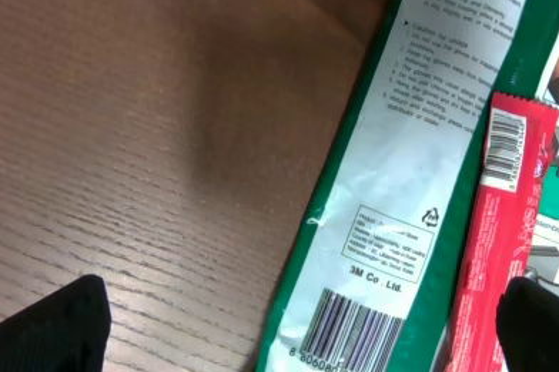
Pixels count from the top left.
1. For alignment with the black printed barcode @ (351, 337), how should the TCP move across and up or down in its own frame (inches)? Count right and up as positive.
0.9, -3.4
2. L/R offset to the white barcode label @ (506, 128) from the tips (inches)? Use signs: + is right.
3.4
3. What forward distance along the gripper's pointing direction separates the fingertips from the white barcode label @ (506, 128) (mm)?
106
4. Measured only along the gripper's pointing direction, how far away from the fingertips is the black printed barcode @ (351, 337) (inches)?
2.5
